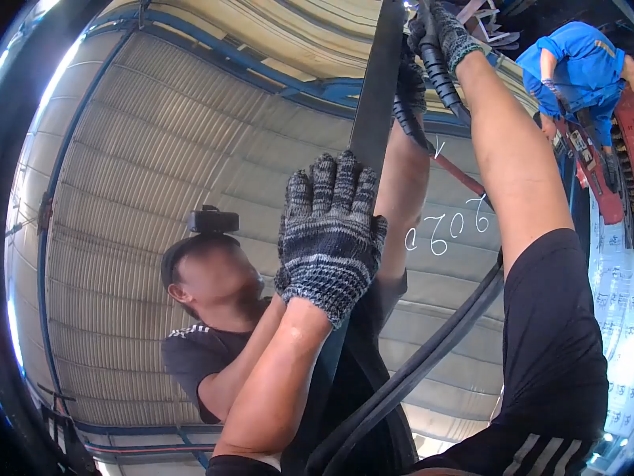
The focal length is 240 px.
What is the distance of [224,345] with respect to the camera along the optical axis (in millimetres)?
601

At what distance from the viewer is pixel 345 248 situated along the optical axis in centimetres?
25.5

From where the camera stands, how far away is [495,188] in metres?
0.201

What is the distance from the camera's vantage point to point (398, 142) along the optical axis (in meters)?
0.499

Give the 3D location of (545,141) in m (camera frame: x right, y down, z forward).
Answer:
(0.225, -0.095, 0.145)

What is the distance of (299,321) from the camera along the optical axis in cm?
24.3

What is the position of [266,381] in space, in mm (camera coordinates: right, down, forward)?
(-58, 160, 234)

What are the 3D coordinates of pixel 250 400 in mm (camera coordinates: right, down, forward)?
(-80, 190, 230)

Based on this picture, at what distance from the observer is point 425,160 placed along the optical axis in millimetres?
461

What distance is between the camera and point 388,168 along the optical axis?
20.62 inches

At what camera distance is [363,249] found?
10.29 inches

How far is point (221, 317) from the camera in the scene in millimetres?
816
